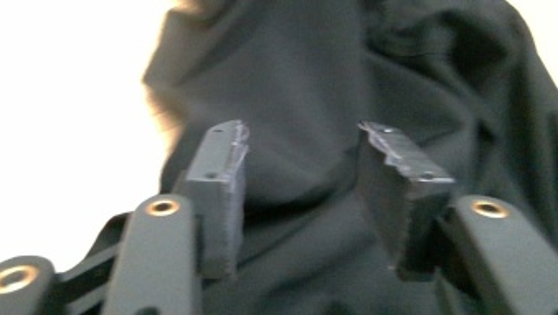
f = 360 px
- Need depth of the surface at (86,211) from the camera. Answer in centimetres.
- ~15.5 cm
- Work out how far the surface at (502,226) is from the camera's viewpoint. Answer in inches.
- ~2.7 in
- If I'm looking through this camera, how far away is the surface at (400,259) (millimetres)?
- ~86 mm
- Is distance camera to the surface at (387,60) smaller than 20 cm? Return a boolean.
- false
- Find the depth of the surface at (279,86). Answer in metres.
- ~0.237 m
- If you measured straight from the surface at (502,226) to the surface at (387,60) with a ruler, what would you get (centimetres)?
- ~23.5 cm
